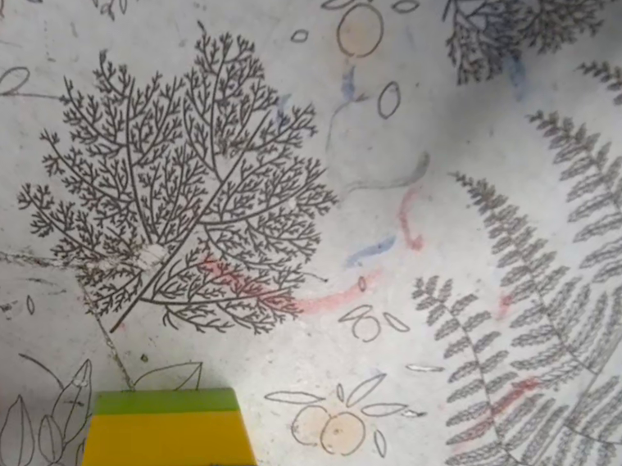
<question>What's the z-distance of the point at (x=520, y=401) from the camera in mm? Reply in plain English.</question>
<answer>Roughly 142 mm from the viewpoint.</answer>
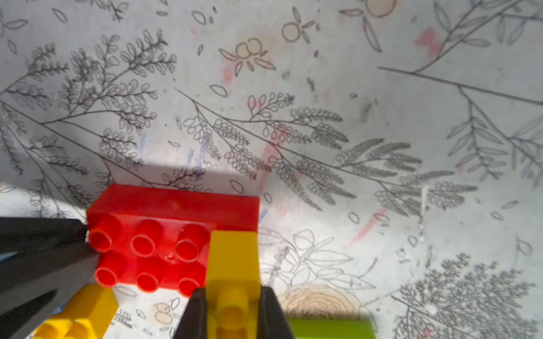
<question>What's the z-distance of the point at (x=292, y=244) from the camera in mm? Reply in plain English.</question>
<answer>Roughly 131 mm from the viewpoint.</answer>
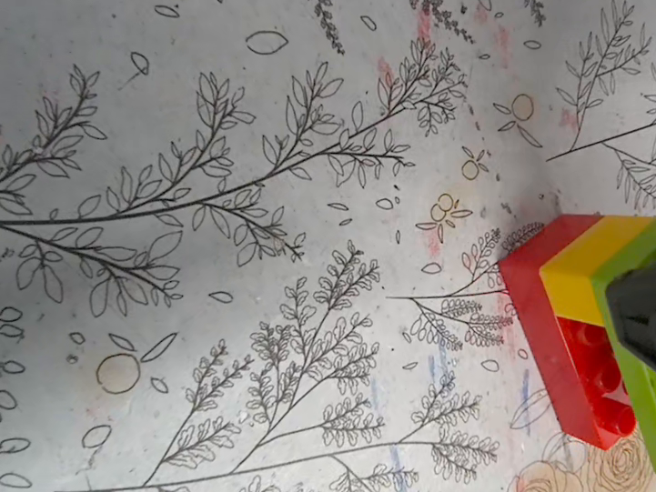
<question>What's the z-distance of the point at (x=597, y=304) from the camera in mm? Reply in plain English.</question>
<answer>Roughly 156 mm from the viewpoint.</answer>
